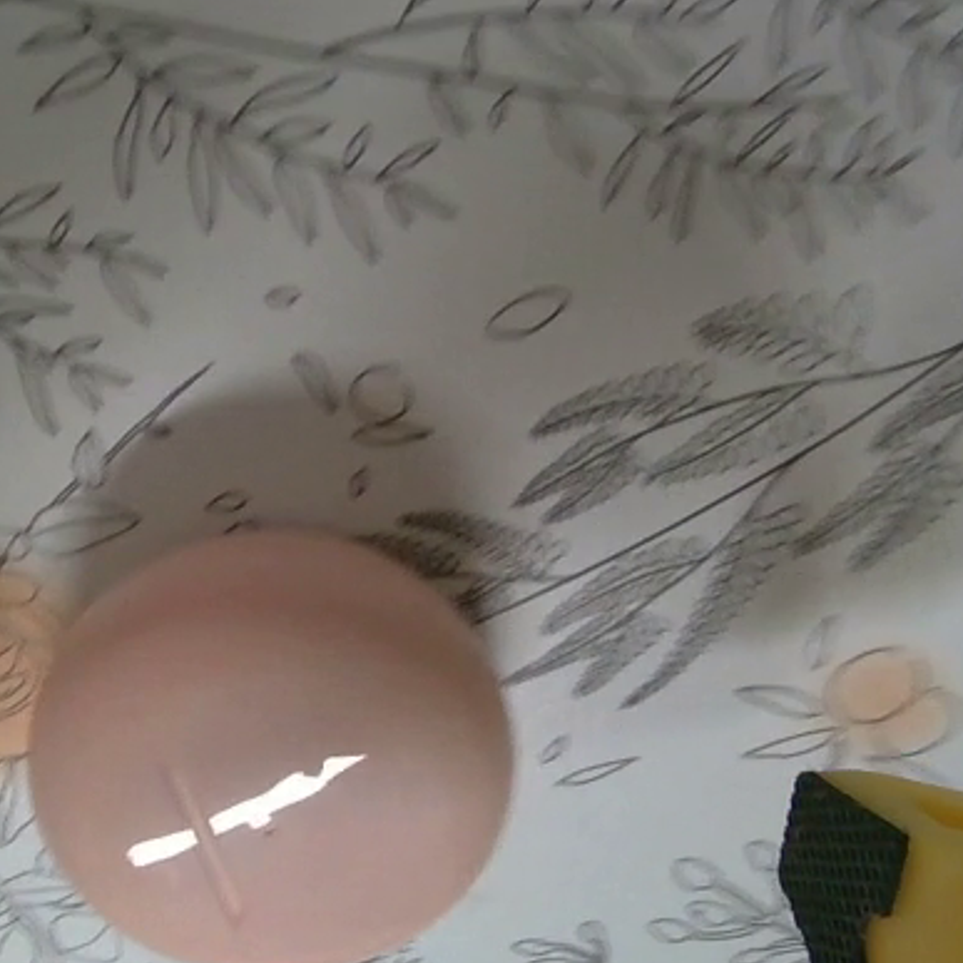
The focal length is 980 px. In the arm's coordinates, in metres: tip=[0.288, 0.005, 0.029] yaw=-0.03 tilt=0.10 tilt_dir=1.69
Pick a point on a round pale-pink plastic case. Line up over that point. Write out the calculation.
Round pale-pink plastic case: pixel (269, 747)
Where the gripper would land: (362, 808)
Error right in the image ≈ -0.009 m
Error up in the image ≈ 0.007 m
Image right, in the arm's axes = (cos(yaw), sin(yaw)) = (cos(-0.03), sin(-0.03)) = (1.000, -0.030)
Image up, in the arm's axes = (-sin(yaw), cos(yaw)) = (0.030, 1.000)
Move = error right × image right + error up × image up = -0.009 × (1.000, -0.030) + 0.007 × (0.030, 1.000) = (-0.009, 0.007) m
New position = tip + move = (0.288, 0.005) + (-0.009, 0.007) = (0.279, 0.012) m
Distance to move = √((-0.009)² + 0.007²) = 0.011 m
Lined up already (within 0.02 m)? 0.011 < 0.02, so yes
